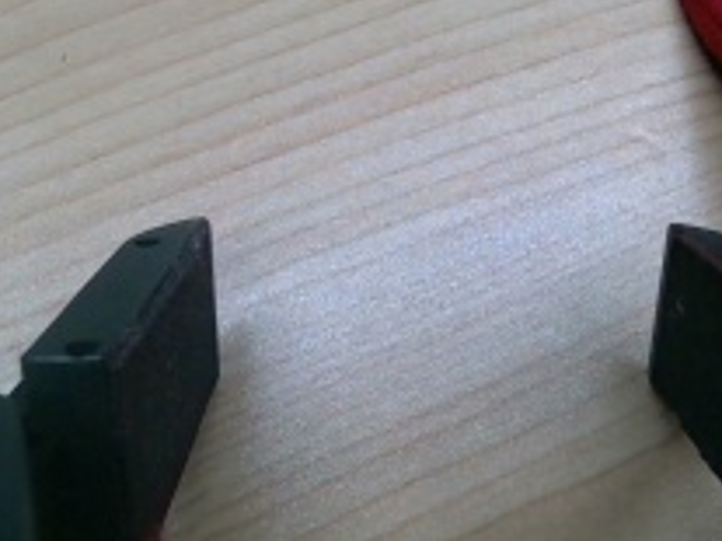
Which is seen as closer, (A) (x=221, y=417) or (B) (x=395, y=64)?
(A) (x=221, y=417)

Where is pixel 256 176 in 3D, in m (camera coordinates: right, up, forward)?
(-0.017, 0.015, 0.122)

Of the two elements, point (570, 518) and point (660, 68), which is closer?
point (570, 518)

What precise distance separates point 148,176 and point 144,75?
22 millimetres

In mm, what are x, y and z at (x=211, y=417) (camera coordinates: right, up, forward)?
(-21, -20, 104)

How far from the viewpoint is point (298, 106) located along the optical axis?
12.9 cm

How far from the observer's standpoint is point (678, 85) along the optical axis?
131 millimetres

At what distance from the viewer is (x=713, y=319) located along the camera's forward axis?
0.259 ft

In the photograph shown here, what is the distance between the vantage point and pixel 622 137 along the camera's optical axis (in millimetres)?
125

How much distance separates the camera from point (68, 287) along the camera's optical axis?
11.3cm

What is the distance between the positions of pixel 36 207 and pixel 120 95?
0.082 ft

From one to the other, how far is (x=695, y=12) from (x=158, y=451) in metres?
0.122

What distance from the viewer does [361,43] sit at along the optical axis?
0.445ft

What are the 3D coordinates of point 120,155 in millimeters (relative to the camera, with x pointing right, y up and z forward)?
(-40, 19, 124)

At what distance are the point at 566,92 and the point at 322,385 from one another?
0.067 metres

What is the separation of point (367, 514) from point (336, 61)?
7.8 centimetres

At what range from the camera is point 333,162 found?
0.123 meters

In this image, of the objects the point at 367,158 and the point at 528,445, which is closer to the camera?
the point at 528,445

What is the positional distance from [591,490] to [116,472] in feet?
0.205

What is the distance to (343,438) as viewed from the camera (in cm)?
10.3

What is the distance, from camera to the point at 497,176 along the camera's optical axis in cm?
12.2
